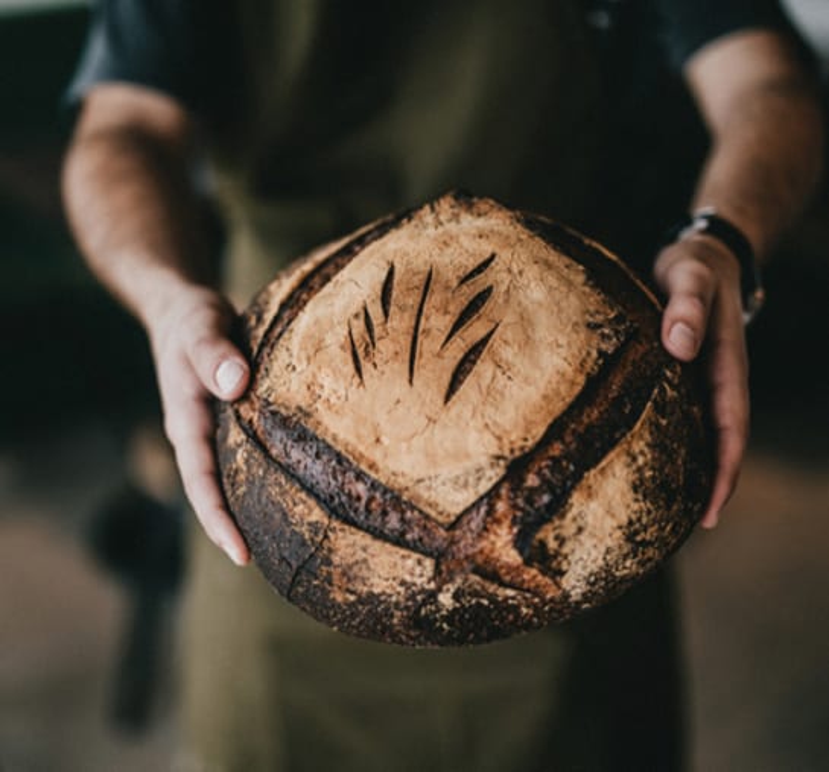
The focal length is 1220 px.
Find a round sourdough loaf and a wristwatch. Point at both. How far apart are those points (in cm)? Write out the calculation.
Round sourdough loaf: at (460, 427), depth ≈ 62.7 cm
Wristwatch: at (735, 246), depth ≈ 76.9 cm
Offset across the image ≈ 21.0 cm
Depth offset = 76.9 − 62.7 = 14.2 cm
Straight-line distance = √(offset across the image² + depth offset²) = √(21.0² + 14.2²) = 25.4 cm
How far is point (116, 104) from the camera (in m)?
0.92
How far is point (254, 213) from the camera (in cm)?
93.9
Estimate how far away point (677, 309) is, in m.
0.68
